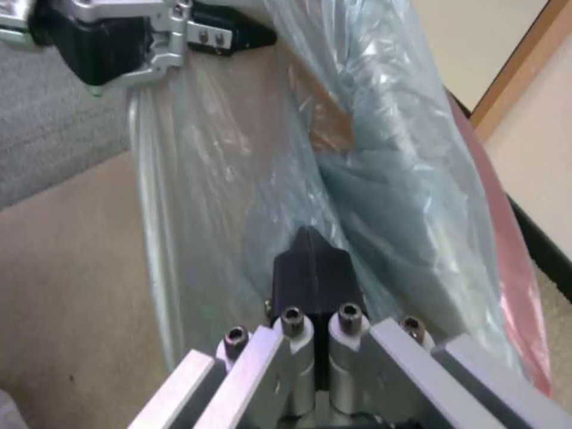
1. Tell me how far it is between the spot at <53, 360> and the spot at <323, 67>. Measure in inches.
17.6
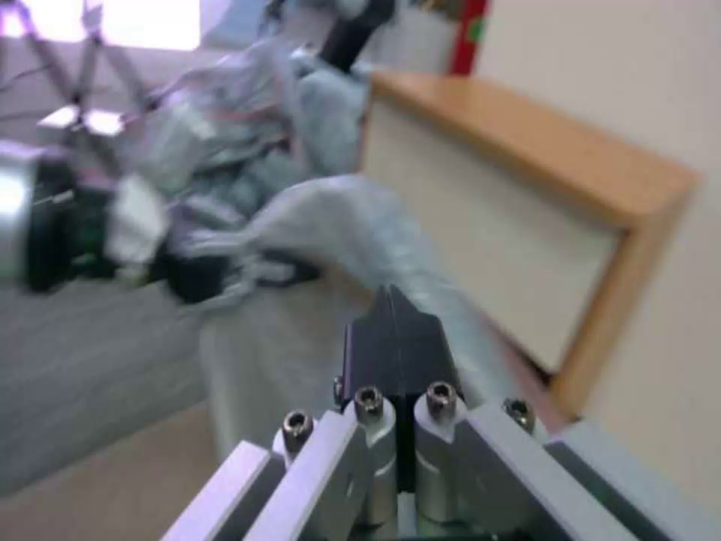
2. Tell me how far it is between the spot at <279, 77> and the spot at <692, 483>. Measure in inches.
45.9
